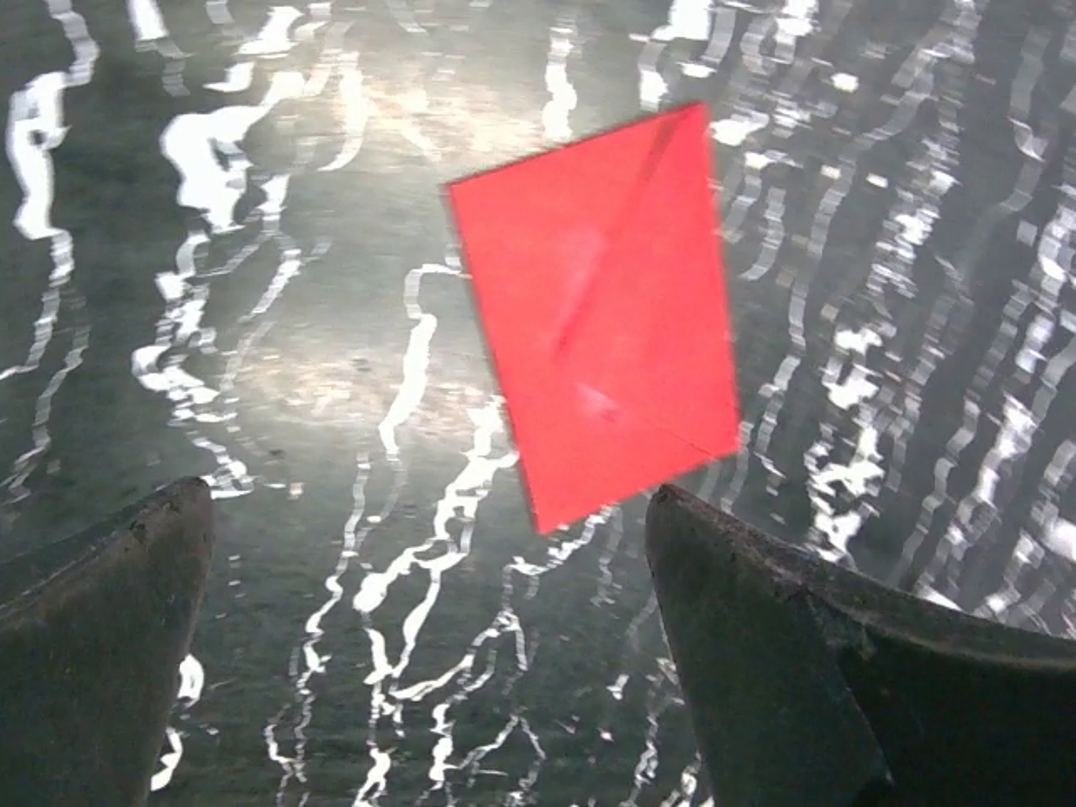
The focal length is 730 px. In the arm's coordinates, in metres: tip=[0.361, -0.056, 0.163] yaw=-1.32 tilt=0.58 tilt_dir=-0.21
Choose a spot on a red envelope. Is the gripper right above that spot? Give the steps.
Red envelope: pixel (587, 227)
Going straight down, the gripper lands at: (327, 328)
Error right in the image ≈ 0.106 m
Error up in the image ≈ 0.035 m
Image right, in the arm's axes = (cos(yaw), sin(yaw)) = (cos(-1.32), sin(-1.32)) = (0.248, -0.969)
Image up, in the arm's axes = (-sin(yaw), cos(yaw)) = (0.969, 0.248)
Move = error right · image right + error up · image up = 0.106 · (0.248, -0.969) + 0.035 · (0.969, 0.248) = (0.060, -0.094) m
New position = tip + move = (0.361, -0.056) + (0.060, -0.094) = (0.421, -0.150) m
Distance to move = √(0.060² + (-0.094)²) = 0.112 m
Lined up (within 0.02 m)? 0.112 ≥ 0.02, so no
